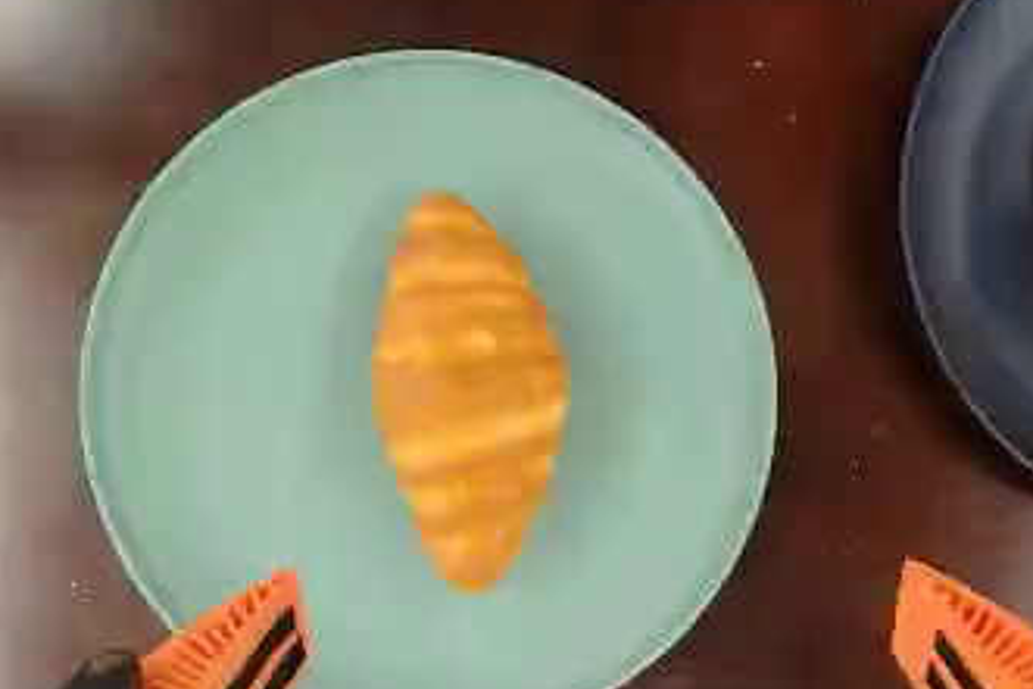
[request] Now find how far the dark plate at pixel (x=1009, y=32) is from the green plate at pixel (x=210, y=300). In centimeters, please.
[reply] 31.8 cm
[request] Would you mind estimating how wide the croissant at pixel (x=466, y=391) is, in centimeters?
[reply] 6.6 cm
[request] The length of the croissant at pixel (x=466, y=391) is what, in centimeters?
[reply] 13.6 cm
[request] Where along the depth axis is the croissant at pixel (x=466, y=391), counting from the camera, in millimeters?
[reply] 244 mm
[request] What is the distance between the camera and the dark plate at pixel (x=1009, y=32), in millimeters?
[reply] 278 mm
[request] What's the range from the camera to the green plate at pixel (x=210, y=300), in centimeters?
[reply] 27.6 cm
